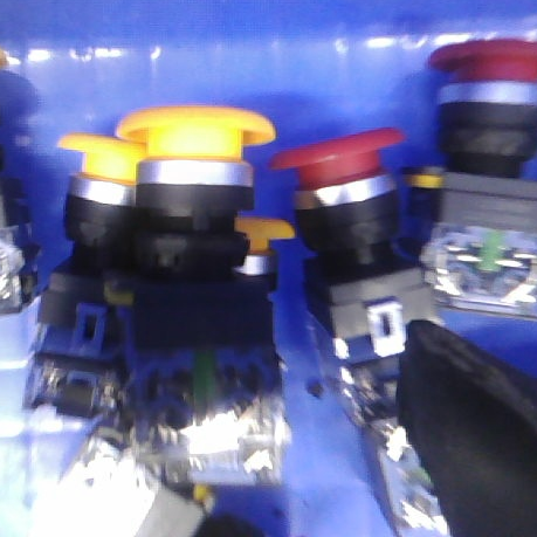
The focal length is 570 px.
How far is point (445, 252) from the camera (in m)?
0.165
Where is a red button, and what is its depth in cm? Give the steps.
Position in the image: (346, 159)
Opposite edges: (334, 140), (345, 183)
Size in pixels = sqrt((345 - 334)^2 + (183 - 140)^2) = 44 px
Real size: about 1.3 cm
Distance from the camera = focal length * real size / size in pixels = 570 * 1.3 / 44 = 16.8 cm
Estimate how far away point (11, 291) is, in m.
0.164
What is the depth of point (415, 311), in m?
0.158
